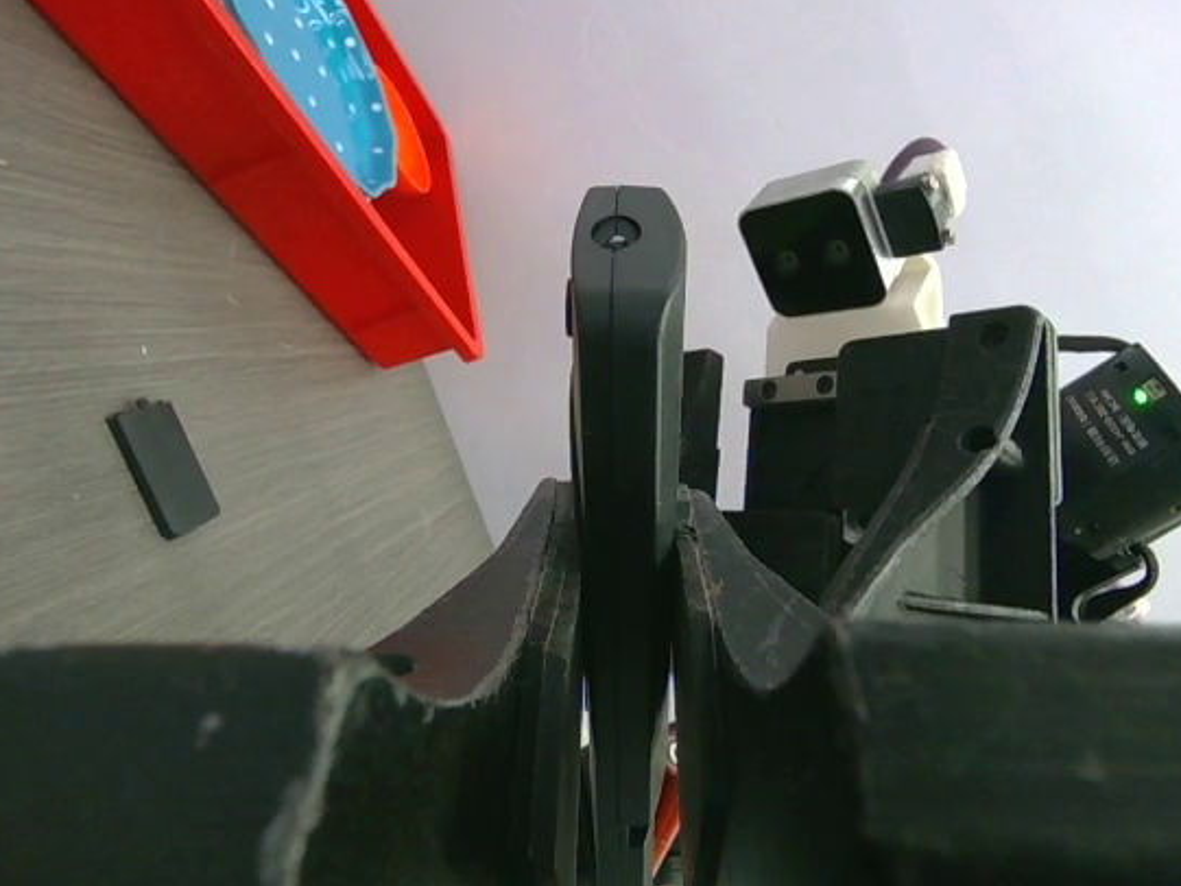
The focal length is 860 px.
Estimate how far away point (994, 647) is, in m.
0.04
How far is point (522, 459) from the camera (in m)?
0.81
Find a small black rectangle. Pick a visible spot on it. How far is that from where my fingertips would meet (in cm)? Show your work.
Where the fingertips would meet: at (626, 507), depth ≈ 14.9 cm
Small black rectangle: at (151, 439), depth ≈ 35.8 cm
Forward = object depth − fingertip depth = 35.8 − 14.9 = 20.9 cm
Right of the fingertips ≈ -20.5 cm
Down from the fingertips ≈ -0.2 cm
Distance = √(forward² + right² + down²) = √(20.9² + (-20.5)² + (-0.2)²) = 29.3 cm
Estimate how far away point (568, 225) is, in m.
0.79
